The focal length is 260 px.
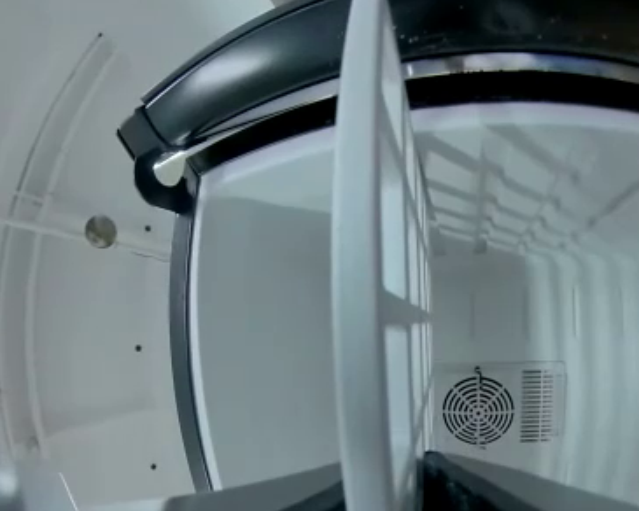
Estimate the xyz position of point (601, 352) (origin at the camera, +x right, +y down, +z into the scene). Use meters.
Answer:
(0.287, 0.086, 0.157)

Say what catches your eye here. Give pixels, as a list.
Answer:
- shelf [375,272]

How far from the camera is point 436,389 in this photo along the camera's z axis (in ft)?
0.77

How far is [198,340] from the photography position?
0.14 m

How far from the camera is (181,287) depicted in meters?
0.15

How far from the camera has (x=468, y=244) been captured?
8.19 inches

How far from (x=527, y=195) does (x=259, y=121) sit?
0.15 m

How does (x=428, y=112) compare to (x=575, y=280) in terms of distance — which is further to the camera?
(x=575, y=280)

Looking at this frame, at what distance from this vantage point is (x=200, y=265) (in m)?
0.15

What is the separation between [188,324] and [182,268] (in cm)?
3.1

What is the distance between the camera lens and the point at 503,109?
8.5 centimetres

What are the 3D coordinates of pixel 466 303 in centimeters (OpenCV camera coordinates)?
(15.1, 4.6, 24.2)

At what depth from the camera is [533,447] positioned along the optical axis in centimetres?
16.5

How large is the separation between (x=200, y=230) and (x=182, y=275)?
0.03 metres

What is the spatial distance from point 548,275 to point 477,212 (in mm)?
150

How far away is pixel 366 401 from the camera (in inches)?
1.78

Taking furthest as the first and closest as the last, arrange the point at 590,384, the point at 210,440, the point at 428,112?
the point at 590,384, the point at 210,440, the point at 428,112

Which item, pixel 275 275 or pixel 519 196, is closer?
pixel 519 196
